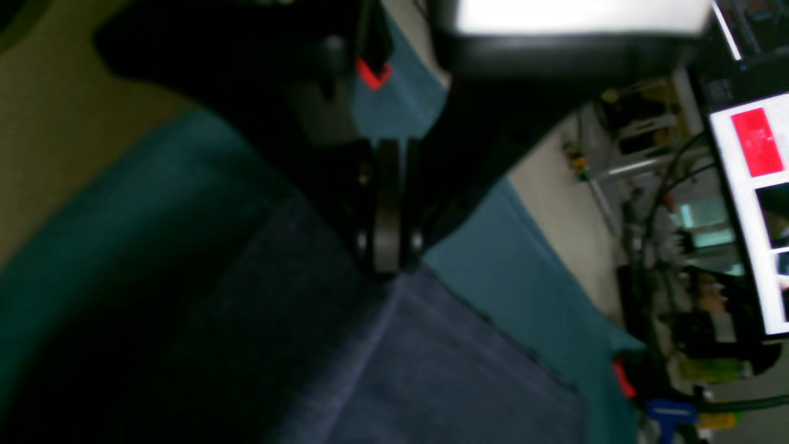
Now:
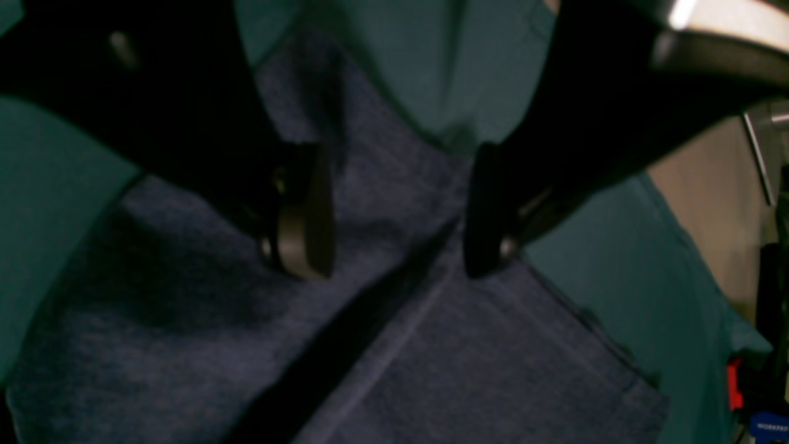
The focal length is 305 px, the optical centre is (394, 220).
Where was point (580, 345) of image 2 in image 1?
[530, 373]
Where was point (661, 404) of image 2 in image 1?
[581, 404]
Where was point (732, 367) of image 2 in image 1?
[618, 365]
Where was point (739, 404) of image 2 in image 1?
[632, 393]
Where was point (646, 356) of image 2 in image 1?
[564, 369]
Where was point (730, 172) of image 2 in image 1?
[584, 219]
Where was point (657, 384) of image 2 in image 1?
[576, 390]
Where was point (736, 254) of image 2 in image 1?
[599, 277]
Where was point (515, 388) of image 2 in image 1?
[502, 420]
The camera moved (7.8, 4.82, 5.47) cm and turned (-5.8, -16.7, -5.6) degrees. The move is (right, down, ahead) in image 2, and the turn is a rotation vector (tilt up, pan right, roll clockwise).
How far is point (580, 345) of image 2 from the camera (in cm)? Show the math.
Same point in image 1: (530, 373)
Lens distortion: too large to triangulate
Depth by eye: about 22.6 cm
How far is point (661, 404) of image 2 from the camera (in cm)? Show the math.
Same point in image 1: (581, 404)
Lens distortion: too large to triangulate
Depth by eye: about 26.4 cm
